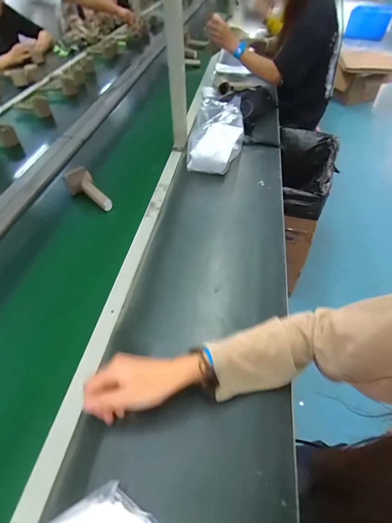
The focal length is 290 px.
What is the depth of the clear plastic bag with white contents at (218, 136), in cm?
91.7
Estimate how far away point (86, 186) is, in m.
0.718
